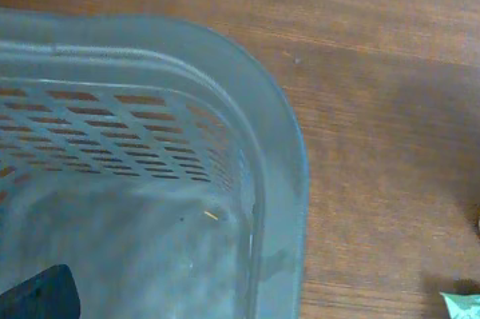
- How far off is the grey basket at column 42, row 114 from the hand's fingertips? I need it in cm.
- ~22.4cm
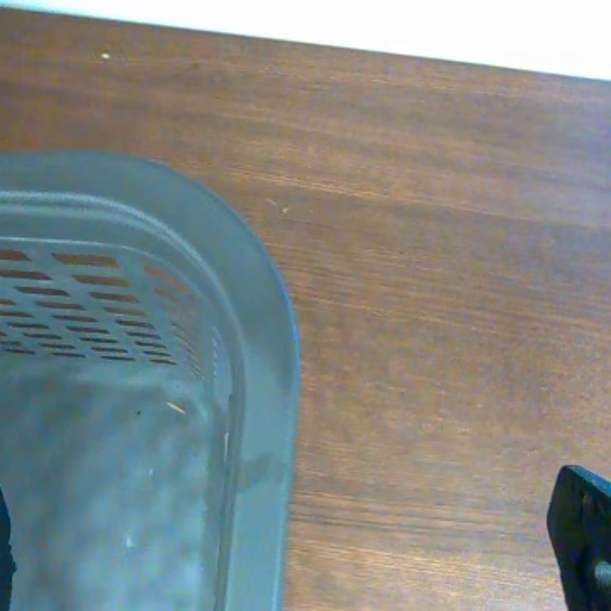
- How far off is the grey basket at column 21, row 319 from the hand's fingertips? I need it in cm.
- ~27.1cm
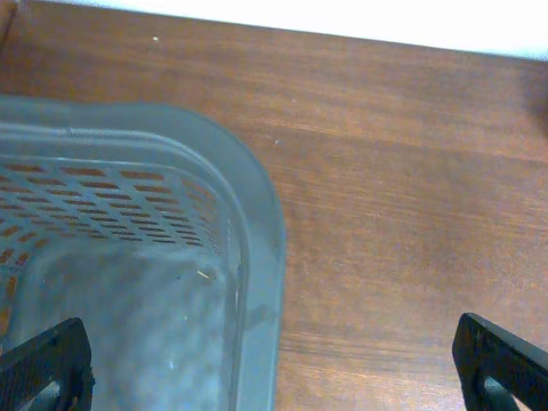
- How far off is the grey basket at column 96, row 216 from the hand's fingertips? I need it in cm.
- ~27.7cm
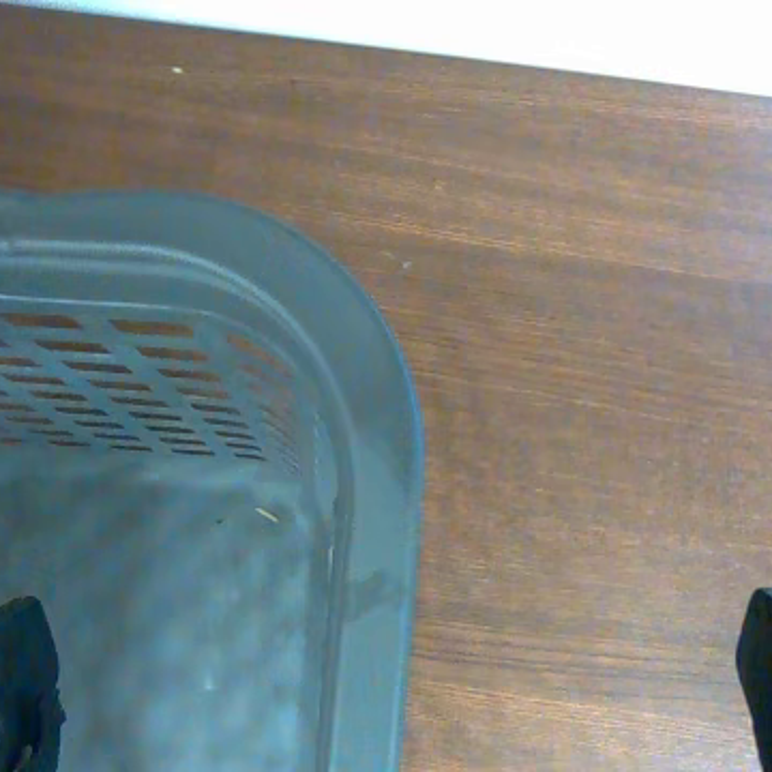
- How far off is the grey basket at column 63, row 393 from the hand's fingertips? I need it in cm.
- ~26.1cm
